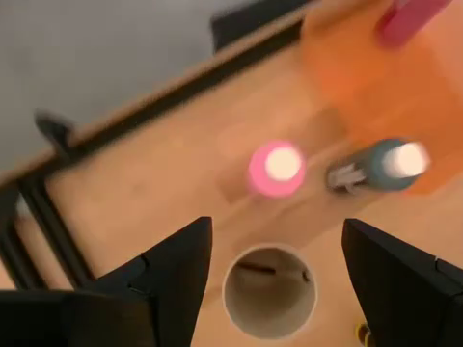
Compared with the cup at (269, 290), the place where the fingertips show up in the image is higher.
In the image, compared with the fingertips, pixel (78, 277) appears lower.
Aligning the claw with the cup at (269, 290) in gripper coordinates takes 0.5 in right and 6.7 in down.
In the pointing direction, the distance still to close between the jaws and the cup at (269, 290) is 6.8 in.
